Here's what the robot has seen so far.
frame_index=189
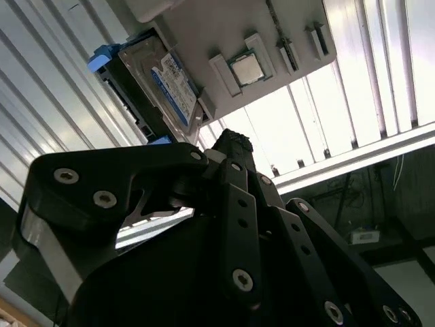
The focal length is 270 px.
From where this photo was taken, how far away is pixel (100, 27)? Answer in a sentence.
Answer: That's 323 millimeters.
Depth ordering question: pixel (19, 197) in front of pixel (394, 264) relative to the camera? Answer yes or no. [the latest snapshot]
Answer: yes
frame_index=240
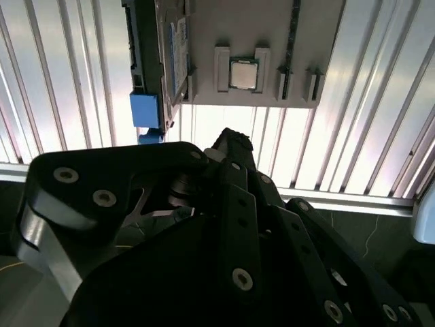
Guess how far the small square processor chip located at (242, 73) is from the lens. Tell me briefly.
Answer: 327 millimeters from the camera.
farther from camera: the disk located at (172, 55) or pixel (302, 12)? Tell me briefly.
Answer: Probably pixel (302, 12).
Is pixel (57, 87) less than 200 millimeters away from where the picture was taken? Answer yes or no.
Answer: no
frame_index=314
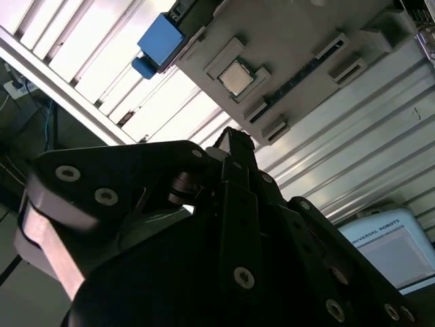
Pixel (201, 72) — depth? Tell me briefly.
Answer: Close to 337 millimeters.
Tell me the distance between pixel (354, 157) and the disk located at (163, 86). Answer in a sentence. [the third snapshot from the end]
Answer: It comes to 306 millimeters.
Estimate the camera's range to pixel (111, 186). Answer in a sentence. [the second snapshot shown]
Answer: It's about 77 millimeters away.
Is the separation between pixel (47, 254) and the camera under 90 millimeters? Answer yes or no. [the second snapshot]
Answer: yes
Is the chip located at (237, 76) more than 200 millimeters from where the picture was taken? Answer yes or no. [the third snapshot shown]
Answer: yes
